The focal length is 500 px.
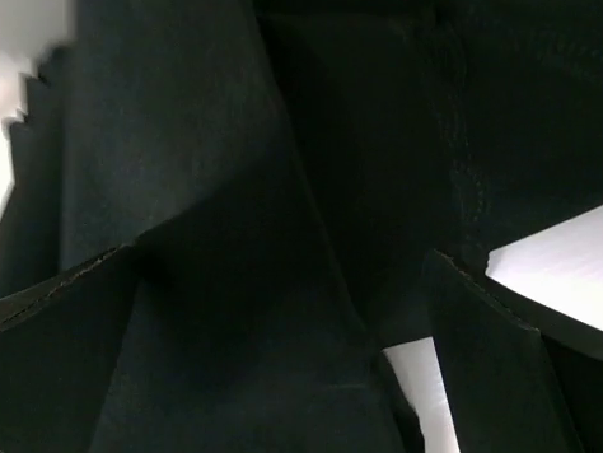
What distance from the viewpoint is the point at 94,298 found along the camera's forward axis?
12.2 cm

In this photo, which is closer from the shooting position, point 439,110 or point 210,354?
point 210,354

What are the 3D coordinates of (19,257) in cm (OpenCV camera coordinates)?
(-10.5, 1.2, 18.4)

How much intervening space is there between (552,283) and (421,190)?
6.5 cm

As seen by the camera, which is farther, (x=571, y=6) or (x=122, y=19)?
(x=571, y=6)

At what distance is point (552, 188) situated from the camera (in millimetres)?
198

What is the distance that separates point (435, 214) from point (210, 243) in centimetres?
9.9

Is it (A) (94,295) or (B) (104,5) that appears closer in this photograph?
(A) (94,295)

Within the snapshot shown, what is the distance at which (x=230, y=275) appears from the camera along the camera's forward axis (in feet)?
0.54

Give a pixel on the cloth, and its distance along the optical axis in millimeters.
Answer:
(261,149), 152 millimeters

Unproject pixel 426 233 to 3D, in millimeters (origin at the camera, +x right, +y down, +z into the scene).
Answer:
(53, 3, 211)

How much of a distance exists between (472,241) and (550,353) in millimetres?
137

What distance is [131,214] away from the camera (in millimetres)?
160

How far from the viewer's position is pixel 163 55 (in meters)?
0.15

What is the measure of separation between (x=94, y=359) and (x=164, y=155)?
0.06 metres

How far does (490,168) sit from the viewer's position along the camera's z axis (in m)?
0.20

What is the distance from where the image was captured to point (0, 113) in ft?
0.98

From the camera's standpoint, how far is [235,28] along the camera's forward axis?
0.15m
